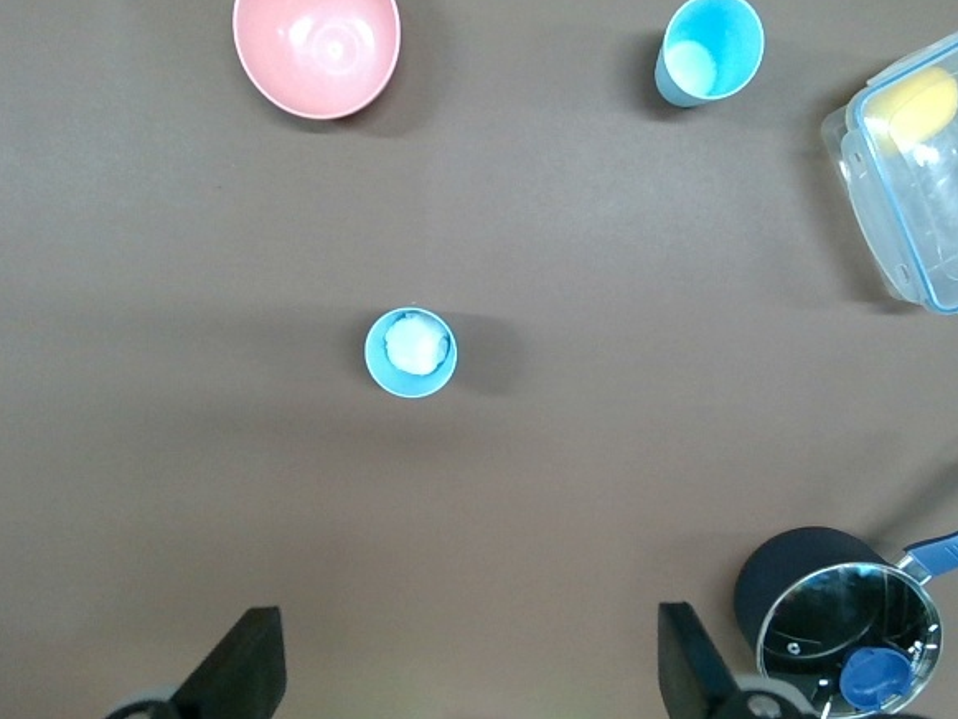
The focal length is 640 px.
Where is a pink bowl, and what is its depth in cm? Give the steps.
Position in the image: (319, 43)
Edges: (238, 50), (398, 50)
Size in pixels = 398 − 238 = 160 px
Physical size ≈ 12.9 cm
Depth = focal length × physical size ÷ size in pixels = 640 × 12.9 ÷ 160 = 51.6 cm
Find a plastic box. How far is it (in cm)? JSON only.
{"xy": [934, 147], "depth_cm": 52.1}
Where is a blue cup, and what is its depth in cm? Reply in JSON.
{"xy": [711, 55], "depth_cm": 55.2}
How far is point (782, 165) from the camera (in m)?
0.58
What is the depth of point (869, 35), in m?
0.55
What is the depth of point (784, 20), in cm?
55.0
